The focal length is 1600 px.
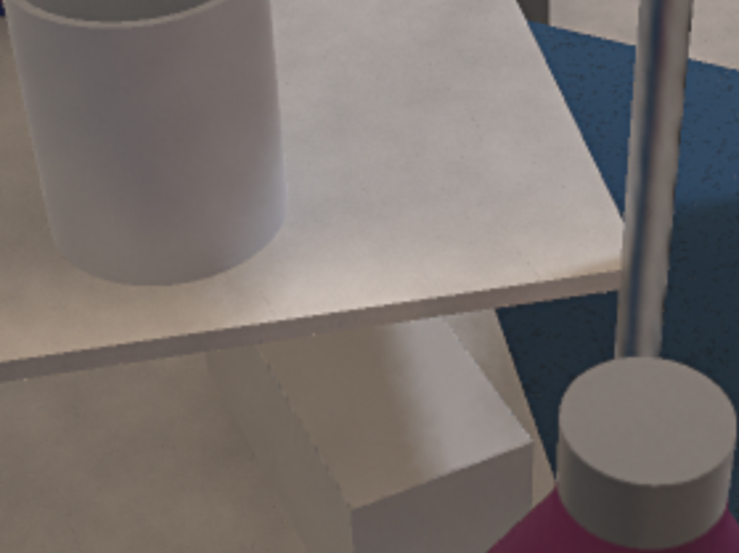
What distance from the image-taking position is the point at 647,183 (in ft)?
1.490

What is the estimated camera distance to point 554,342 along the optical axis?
74.0 cm

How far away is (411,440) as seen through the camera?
57.9cm

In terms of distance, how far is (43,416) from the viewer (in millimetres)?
707

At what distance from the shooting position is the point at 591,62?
0.918 meters

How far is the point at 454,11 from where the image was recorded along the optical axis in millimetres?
599
